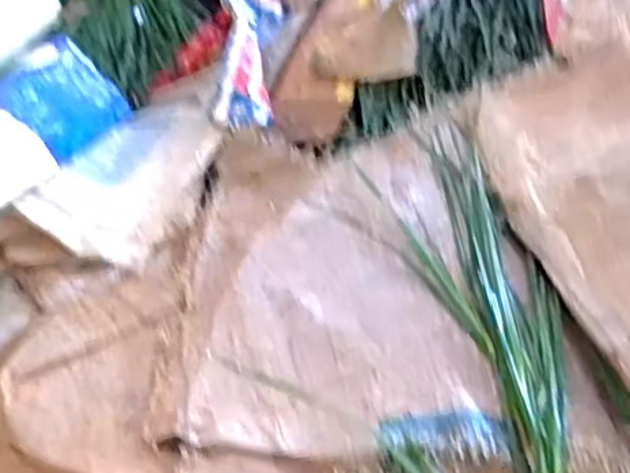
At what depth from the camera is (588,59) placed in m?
0.918

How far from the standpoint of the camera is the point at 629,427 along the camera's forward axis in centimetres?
63.5

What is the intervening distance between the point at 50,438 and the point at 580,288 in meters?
0.471

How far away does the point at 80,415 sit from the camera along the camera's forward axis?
2.217 feet

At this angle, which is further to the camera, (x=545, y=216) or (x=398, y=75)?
(x=398, y=75)

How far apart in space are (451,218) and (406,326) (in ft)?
0.513

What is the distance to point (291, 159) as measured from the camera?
1.013 metres

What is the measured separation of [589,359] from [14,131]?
582 millimetres

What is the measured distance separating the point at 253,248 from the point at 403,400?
31.3 centimetres

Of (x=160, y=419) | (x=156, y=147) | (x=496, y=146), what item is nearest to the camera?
(x=160, y=419)

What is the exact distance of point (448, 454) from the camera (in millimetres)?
589

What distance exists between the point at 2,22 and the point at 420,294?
609 mm

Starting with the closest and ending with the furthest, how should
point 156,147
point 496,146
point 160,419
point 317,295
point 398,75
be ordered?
point 160,419 < point 317,295 < point 496,146 < point 156,147 < point 398,75

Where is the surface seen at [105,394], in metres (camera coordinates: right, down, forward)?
(-0.195, 0.147, 0.706)

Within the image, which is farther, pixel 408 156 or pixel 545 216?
pixel 408 156

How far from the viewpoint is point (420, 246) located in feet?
2.456

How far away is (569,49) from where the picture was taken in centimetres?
99.2

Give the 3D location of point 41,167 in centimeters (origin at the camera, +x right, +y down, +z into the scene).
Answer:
(-28.5, -7.1, 79.7)

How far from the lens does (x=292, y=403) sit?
26.01 inches

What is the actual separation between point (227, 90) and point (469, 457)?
59.9 centimetres

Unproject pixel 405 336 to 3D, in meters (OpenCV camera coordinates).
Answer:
(0.076, 0.086, 0.671)

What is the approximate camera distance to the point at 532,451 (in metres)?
0.600
